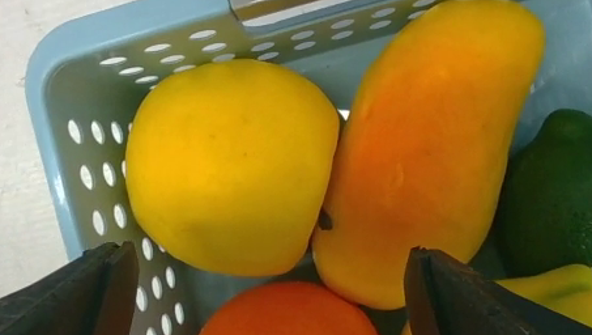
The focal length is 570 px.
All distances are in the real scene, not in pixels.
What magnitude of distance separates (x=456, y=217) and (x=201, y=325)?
0.121 meters

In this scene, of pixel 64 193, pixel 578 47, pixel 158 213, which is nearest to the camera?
pixel 64 193

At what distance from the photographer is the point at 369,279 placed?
19.6 cm

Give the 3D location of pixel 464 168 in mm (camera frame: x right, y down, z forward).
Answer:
(55, 0, 186)

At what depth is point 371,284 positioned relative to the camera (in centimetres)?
19.7

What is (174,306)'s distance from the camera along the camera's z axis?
222 millimetres

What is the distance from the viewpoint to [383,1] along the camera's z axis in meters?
0.194

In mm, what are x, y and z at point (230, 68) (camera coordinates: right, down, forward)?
(-22, -33, 191)

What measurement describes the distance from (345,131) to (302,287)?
0.057 m

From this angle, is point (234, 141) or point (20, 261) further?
point (20, 261)

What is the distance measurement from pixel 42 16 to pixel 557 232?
0.224 m

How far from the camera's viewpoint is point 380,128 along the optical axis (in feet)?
0.629

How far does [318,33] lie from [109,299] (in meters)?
0.125

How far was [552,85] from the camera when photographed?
9.27 inches

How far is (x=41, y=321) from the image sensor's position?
9.0 centimetres

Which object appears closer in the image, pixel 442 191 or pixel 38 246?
pixel 442 191

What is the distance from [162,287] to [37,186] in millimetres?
83

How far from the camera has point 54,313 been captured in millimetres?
95

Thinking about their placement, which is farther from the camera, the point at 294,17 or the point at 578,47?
the point at 578,47

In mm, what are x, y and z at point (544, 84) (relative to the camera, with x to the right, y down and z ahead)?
(102, -34, 236)

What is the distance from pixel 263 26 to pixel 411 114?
5.6 cm

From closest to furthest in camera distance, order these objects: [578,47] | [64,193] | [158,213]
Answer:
[64,193], [158,213], [578,47]

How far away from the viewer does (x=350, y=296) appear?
0.202 m
